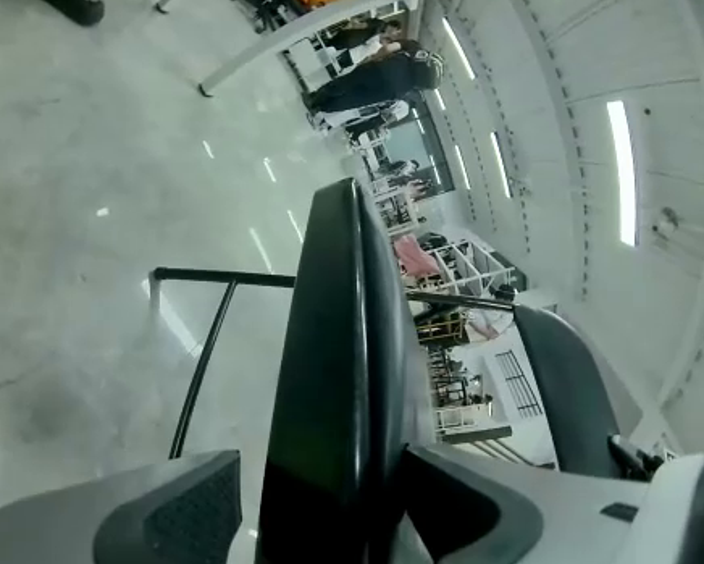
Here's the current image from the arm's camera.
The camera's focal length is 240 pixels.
Input: Compute the depth of the spot at (520, 319) in camera coordinates.
Output: Approximately 450 millimetres
Input: The spot at (383, 120) is how far from the camera?
Output: Approximately 4757 millimetres
Input: Could you estimate how far the spot at (146, 223) is from the camera?
Output: Approximately 403 millimetres
Input: So how far is the spot at (448, 422) from the spot at (105, 382)?
Output: Approximately 4931 millimetres
